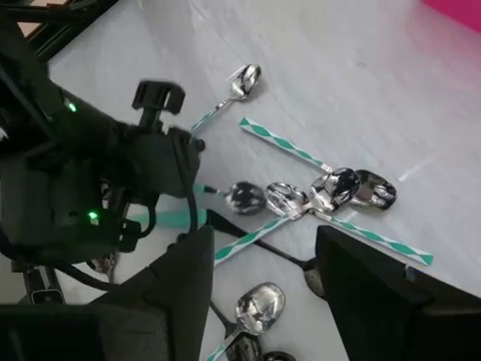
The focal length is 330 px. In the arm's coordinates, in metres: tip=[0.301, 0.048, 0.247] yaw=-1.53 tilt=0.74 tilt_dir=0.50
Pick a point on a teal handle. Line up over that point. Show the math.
Teal handle: pixel (248, 124)
Going straight down, the gripper lands at: (335, 264)
Error right in the image ≈ -0.091 m
Error up in the image ≈ 0.172 m
Image right, in the arm's axes = (cos(yaw), sin(yaw)) = (cos(-1.53), sin(-1.53)) = (0.041, -0.999)
Image up, in the arm's axes = (-sin(yaw), cos(yaw)) = (0.999, 0.041)
Move = error right × image right + error up × image up = -0.091 × (0.041, -0.999) + 0.172 × (0.999, 0.041) = (0.168, 0.098) m
Goal = tip + move = (0.301, 0.048) + (0.168, 0.098) = (0.469, 0.146) m
Distance to move = √(0.168² + 0.098²) = 0.194 m
Already lined up (within 0.02 m)? 0.194 ≥ 0.02, so no
